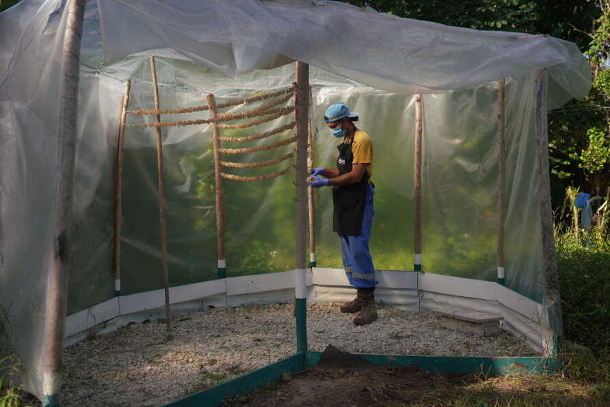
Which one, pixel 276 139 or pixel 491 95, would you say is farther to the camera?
pixel 276 139

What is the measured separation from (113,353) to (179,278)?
113cm

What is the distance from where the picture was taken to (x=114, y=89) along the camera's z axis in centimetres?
490

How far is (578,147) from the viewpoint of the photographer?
26.8 ft

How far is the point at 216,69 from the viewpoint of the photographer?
11.8ft

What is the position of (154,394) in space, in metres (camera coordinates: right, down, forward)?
(-0.82, 1.04, 3.66)

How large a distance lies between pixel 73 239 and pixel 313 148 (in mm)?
2407

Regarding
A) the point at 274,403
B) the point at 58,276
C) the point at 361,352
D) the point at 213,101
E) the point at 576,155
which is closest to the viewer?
the point at 58,276

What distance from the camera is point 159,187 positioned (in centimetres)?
478

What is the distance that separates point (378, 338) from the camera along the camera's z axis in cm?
484

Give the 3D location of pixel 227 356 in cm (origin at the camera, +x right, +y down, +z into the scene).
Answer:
(-51, 99, 436)

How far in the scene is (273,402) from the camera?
11.5 ft

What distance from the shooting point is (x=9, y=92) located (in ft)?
10.1

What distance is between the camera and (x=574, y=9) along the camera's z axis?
8.35 m

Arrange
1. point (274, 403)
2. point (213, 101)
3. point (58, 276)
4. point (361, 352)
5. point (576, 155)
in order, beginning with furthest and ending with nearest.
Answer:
1. point (576, 155)
2. point (213, 101)
3. point (361, 352)
4. point (274, 403)
5. point (58, 276)

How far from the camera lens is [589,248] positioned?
5992 millimetres

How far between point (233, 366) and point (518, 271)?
2012 mm

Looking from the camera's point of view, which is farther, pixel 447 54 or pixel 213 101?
pixel 213 101

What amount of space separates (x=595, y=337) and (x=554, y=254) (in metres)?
0.58

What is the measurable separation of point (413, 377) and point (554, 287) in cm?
97

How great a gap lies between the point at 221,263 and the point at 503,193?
2.38 meters

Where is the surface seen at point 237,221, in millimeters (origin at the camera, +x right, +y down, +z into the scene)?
(-588, 156, 5777)

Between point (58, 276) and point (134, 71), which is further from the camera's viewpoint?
point (134, 71)
